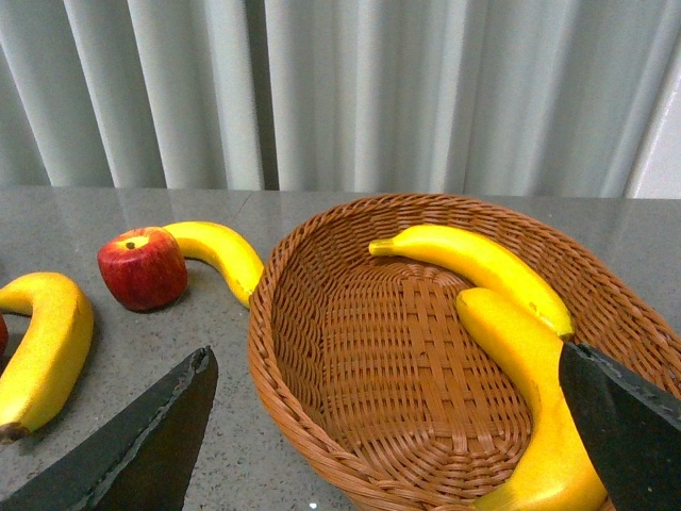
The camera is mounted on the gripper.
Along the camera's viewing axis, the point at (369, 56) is 545 mm out.
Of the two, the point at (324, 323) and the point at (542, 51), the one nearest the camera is the point at (324, 323).
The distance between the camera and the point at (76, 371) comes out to 297 mm.
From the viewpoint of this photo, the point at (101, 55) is 561 mm away.
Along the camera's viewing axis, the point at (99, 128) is 605 mm out.
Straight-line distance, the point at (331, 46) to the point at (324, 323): 403 mm.
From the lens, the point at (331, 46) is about 563 mm away.
